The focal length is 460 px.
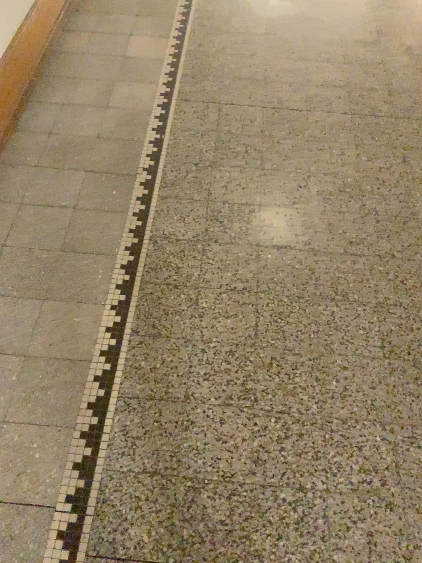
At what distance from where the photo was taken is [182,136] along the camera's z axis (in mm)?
2023

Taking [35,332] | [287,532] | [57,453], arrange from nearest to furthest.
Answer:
[287,532] → [57,453] → [35,332]

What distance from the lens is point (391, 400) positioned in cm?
139

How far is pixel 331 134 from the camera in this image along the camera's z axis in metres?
2.07

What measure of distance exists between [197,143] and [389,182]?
81 cm

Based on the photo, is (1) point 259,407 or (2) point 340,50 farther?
(2) point 340,50

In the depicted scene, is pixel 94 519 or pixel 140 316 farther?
pixel 140 316

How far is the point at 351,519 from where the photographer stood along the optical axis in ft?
3.95

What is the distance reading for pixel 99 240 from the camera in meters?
1.69

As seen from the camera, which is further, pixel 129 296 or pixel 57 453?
pixel 129 296

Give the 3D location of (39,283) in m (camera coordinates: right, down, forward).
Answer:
(-0.58, 0.03, 1.58)

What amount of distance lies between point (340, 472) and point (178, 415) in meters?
0.47

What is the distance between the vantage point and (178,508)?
1.21m

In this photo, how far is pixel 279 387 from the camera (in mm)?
1398

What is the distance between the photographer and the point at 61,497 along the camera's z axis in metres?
1.21

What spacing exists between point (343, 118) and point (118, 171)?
3.45 ft

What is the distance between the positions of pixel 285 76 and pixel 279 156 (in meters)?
0.58

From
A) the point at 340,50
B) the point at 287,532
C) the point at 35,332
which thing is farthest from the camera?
the point at 340,50

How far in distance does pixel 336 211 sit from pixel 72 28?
68.2 inches

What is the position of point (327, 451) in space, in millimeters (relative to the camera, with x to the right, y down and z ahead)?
(328, 489, 1299)

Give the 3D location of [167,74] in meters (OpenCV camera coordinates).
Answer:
(-0.21, -0.98, 2.27)

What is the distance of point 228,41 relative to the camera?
96.6 inches

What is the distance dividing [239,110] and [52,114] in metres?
0.84
